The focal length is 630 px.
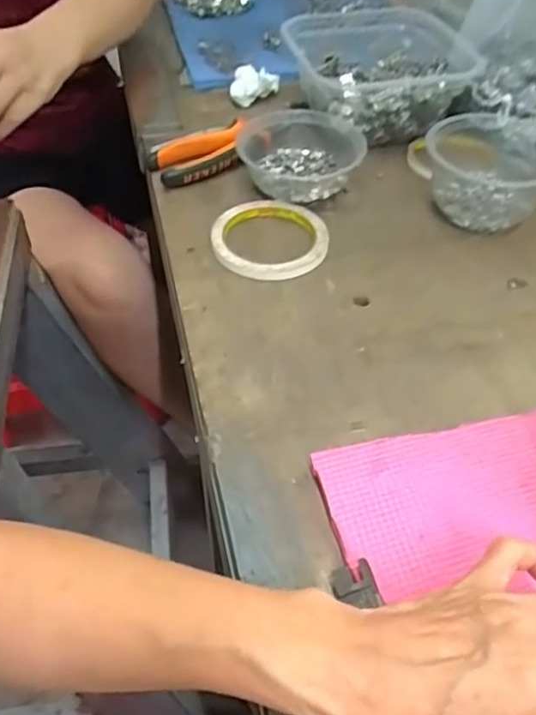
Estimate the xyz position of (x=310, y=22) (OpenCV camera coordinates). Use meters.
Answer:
(0.045, -0.355, 0.670)

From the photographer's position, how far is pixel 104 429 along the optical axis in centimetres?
90.3

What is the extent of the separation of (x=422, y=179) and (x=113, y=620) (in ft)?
1.593

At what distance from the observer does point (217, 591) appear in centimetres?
28.7

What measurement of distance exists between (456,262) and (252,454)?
260 mm

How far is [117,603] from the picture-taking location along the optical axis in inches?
11.19

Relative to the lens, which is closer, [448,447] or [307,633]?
[307,633]

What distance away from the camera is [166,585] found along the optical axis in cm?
29.2

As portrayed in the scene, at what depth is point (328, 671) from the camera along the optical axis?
0.250 m

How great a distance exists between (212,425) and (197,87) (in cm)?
48.0

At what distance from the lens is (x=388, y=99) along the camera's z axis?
0.610 m

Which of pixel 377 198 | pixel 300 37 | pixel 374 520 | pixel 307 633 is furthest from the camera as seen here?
pixel 300 37

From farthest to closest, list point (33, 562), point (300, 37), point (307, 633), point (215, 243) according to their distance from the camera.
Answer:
1. point (300, 37)
2. point (215, 243)
3. point (33, 562)
4. point (307, 633)

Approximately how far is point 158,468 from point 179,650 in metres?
0.755

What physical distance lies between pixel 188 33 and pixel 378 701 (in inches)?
33.13

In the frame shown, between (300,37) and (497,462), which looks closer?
(497,462)

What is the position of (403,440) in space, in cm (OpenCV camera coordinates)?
(8.4, 5.1, 39.3)

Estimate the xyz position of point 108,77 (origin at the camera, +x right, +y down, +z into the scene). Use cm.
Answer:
(-21.3, -37.5, 84.1)

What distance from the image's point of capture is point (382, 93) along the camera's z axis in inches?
23.72

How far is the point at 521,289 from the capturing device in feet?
1.669

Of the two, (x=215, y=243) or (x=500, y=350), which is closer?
(x=500, y=350)

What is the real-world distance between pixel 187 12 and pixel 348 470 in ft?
2.427

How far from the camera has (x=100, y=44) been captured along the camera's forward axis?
593mm
